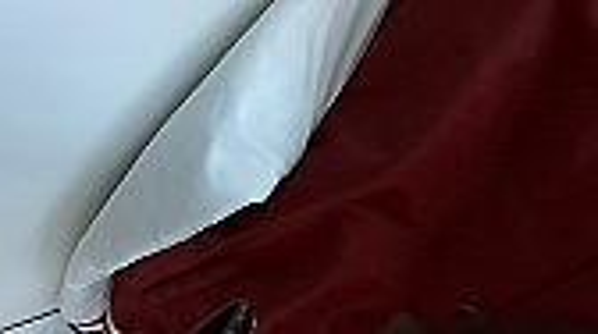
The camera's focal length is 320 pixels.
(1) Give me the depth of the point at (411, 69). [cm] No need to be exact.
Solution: 18
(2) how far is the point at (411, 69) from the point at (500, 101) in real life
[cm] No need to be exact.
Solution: 5
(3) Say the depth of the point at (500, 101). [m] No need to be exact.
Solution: 0.17
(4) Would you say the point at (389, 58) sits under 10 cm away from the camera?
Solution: no
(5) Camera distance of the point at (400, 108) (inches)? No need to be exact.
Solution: 7
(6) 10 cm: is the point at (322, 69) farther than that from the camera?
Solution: yes
